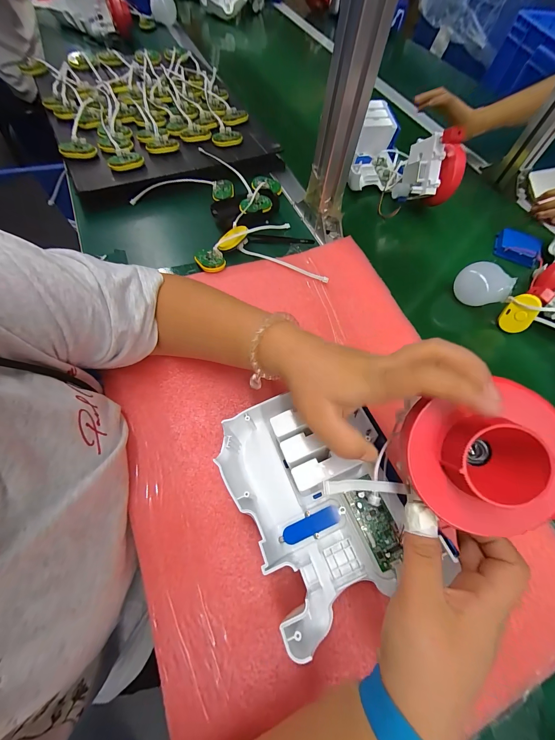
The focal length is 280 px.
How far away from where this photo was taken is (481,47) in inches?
39.36

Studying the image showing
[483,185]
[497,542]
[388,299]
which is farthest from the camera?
[483,185]

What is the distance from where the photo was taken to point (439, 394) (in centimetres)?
15.0

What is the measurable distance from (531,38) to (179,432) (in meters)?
1.34

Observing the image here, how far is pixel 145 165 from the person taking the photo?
18.69 inches

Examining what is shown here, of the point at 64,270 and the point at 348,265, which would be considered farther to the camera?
the point at 348,265

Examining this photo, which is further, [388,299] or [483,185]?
[483,185]

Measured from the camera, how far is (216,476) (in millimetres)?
282

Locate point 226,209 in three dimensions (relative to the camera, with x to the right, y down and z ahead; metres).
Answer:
(-0.082, -0.256, 0.451)

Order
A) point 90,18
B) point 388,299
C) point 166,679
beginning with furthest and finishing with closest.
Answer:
point 90,18
point 388,299
point 166,679

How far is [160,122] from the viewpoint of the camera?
53.1cm

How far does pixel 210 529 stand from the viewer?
0.26 metres

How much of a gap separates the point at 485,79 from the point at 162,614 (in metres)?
1.52

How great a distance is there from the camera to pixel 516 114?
57.1 cm

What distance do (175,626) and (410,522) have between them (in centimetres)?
20.7

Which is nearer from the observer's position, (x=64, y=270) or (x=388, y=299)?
(x=64, y=270)

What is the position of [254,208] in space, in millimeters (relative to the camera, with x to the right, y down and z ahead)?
(-38, -265, 463)

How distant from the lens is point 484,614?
15.6 centimetres

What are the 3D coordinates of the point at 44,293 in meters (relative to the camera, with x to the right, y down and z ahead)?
(-0.170, -0.056, 0.205)

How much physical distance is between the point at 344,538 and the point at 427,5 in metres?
1.93

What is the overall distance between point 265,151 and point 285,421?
53.0 cm

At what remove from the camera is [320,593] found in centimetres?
22.9

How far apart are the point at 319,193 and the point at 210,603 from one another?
51.3cm
